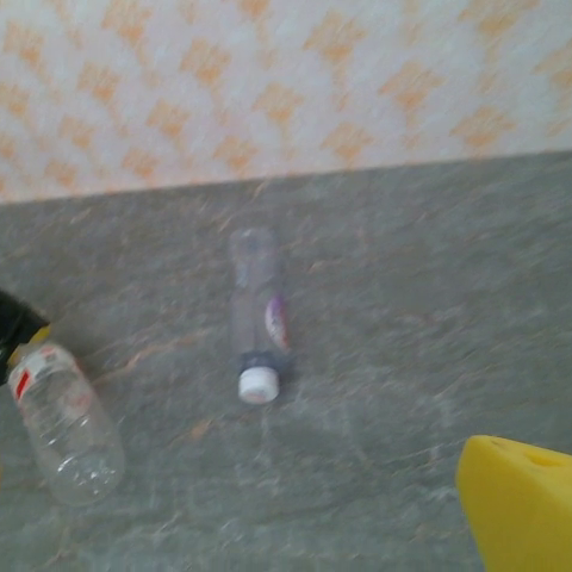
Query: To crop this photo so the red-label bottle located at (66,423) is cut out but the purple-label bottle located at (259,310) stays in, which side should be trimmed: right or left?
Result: left
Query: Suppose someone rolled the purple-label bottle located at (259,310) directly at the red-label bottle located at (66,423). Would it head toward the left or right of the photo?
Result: left
